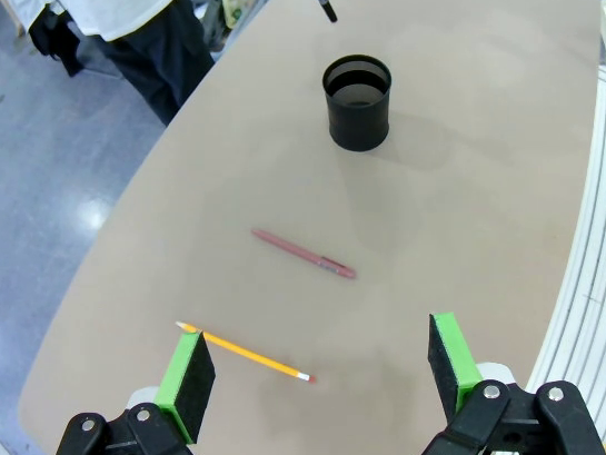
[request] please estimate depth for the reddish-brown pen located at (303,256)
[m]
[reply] Close to 0.492 m.
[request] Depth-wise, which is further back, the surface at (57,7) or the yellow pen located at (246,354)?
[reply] The surface at (57,7), I'd say.
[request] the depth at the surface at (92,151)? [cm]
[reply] Roughly 183.7 cm from the viewpoint.
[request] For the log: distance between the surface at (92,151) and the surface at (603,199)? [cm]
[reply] Somewhere around 206.4 cm.
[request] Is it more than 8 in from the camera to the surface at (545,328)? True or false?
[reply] True.
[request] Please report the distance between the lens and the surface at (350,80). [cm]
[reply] Somewhere near 49.9 cm.
